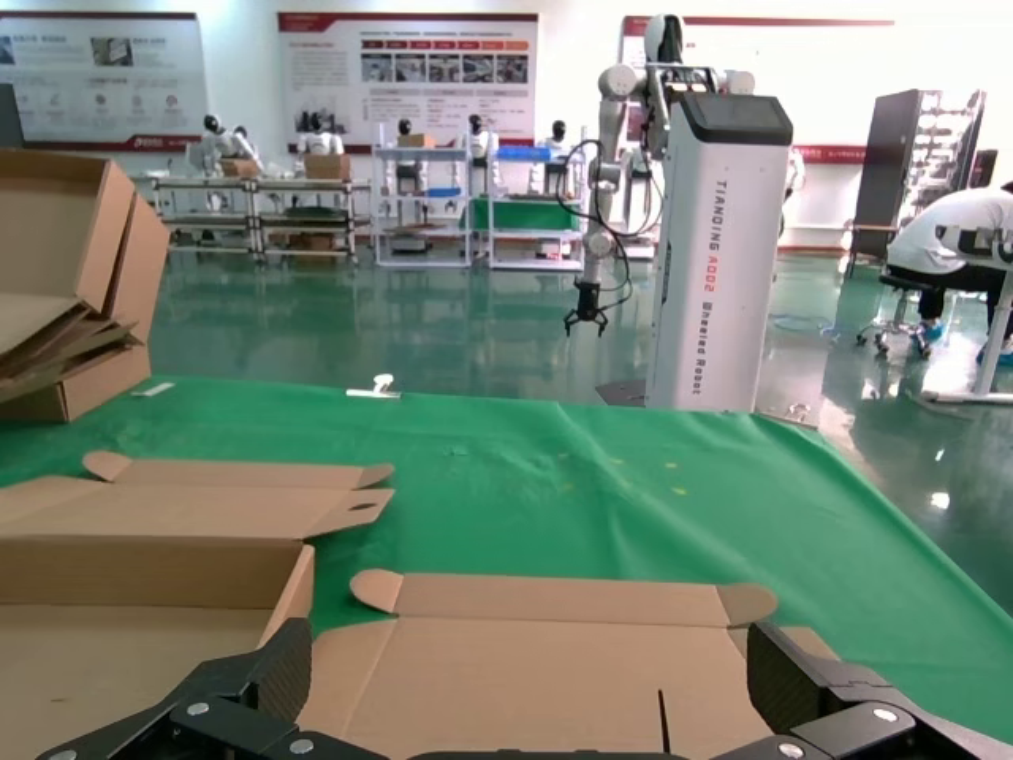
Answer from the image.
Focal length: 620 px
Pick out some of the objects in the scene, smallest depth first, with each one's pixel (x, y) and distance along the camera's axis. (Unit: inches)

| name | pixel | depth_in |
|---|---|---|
| open brown cardboard box | [462, 662] | 15.4 |
| open brown cardboard box | [114, 588] | 17.0 |
| open brown cardboard box | [83, 255] | 27.2 |
| flattened brown cardboard box | [56, 396] | 28.1 |
| flattened brown cardboard box | [141, 258] | 31.7 |
| white metal clip | [380, 390] | 34.4 |
| white robot cabinet | [722, 148] | 59.3 |
| black stool | [898, 325] | 139.7 |
| open brown cardboard box | [334, 167] | 215.5 |
| white metal shelf rack | [570, 258] | 219.0 |
| open brown cardboard box | [412, 140] | 220.9 |
| open brown cardboard box | [230, 167] | 221.8 |
| wall poster board | [81, 81] | 225.6 |
| white metal shelf rack | [385, 230] | 226.5 |
| wall poster board | [358, 72] | 227.1 |

